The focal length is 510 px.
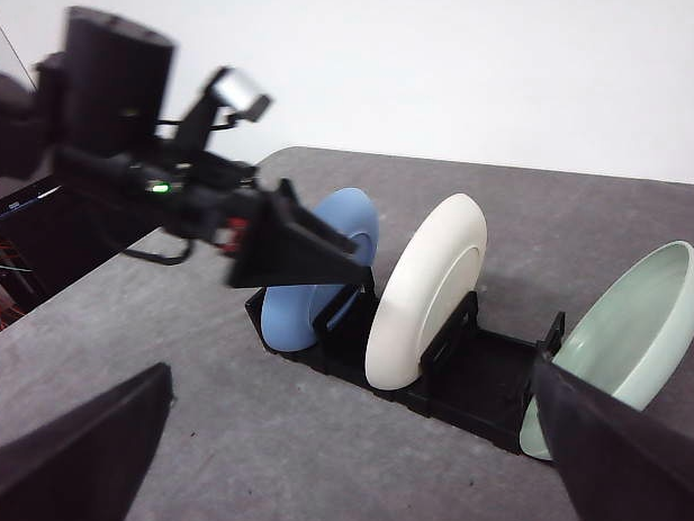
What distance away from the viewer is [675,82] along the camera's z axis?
624 mm

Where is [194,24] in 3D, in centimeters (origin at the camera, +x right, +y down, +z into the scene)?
(-33.6, -52.0, 112.5)

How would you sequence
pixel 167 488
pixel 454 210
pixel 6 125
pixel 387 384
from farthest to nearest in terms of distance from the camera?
pixel 167 488 → pixel 387 384 → pixel 454 210 → pixel 6 125

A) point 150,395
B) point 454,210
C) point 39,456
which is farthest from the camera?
point 454,210

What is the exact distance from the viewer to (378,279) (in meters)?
0.697

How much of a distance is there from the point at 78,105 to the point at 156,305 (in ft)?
1.754

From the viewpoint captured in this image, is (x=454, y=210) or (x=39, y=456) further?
(x=454, y=210)

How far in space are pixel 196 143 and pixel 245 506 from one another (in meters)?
0.329

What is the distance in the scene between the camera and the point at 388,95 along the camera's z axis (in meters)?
0.913

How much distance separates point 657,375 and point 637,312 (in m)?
0.138

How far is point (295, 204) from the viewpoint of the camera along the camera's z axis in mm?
364

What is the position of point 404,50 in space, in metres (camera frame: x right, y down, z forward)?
(0.094, -0.346, 0.835)

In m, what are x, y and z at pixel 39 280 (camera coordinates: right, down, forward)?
(-0.973, 0.064, 1.634)

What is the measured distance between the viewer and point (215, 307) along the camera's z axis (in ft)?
2.428

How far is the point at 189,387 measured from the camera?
62.0 centimetres

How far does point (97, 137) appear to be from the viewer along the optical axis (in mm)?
303

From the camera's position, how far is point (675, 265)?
39.3cm

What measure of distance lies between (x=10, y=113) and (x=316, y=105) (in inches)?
31.52

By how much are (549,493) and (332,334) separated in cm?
26.9

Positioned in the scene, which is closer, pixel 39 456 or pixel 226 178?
pixel 39 456

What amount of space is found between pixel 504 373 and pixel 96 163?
0.409 metres

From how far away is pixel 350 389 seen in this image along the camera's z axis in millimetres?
553

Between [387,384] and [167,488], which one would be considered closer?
[387,384]
